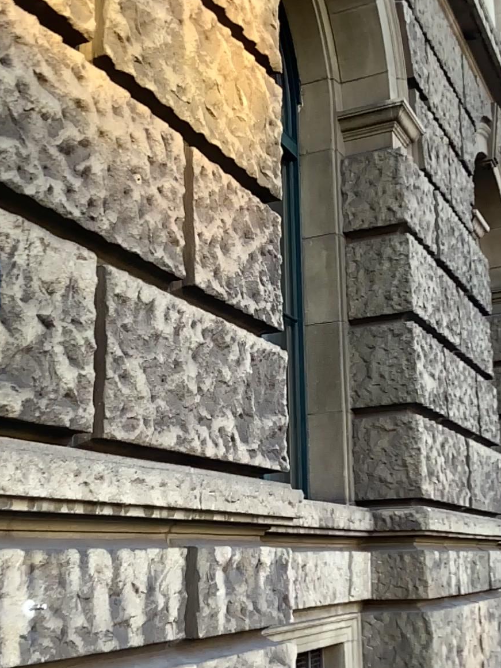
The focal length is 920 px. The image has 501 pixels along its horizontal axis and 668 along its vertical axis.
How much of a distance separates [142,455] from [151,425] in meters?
0.10

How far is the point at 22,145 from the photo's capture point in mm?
2114

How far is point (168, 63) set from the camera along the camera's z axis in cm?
279

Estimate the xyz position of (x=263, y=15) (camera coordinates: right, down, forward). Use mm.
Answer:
(53, -1202, 3525)

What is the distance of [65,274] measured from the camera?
7.16 ft

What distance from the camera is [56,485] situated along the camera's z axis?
200 centimetres

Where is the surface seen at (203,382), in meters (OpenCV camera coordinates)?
(-0.14, 0.14, 2.74)

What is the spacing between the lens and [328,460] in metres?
4.88

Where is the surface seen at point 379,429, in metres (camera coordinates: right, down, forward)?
(0.69, 0.51, 4.81)

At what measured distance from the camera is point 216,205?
9.73ft

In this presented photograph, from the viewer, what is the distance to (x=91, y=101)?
2.40 metres

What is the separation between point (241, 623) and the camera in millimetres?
2747

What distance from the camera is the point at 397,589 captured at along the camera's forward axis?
15.4 feet

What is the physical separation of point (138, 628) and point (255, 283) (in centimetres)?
134
